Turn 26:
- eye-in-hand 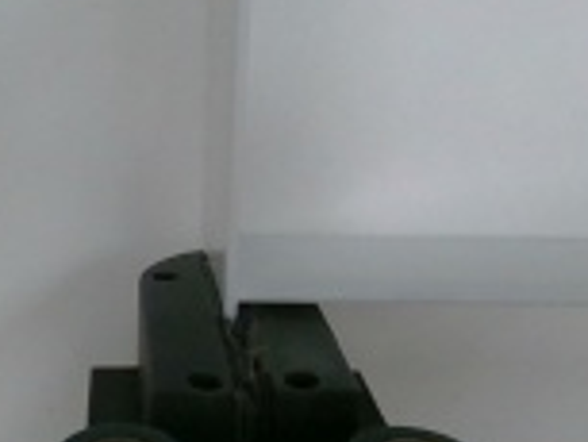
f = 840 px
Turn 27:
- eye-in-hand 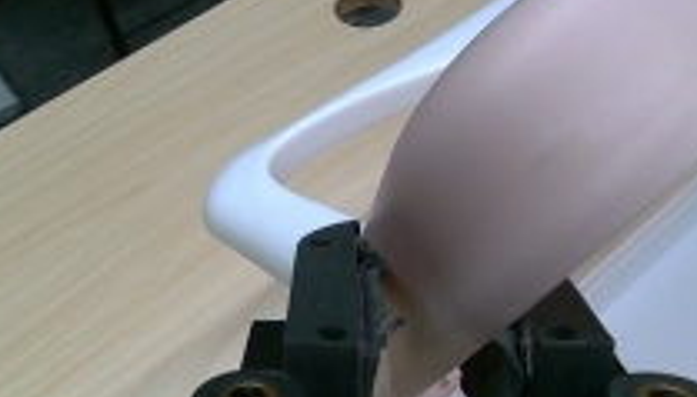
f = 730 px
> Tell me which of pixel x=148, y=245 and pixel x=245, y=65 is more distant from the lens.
Pixel x=245, y=65.
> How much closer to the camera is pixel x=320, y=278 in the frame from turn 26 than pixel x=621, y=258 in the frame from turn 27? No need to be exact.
11 centimetres.
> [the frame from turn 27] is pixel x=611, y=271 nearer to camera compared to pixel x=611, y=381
No.
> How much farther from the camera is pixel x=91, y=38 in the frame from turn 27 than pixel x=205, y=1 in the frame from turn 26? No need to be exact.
139 centimetres.
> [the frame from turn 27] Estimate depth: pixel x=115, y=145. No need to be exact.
47 centimetres.
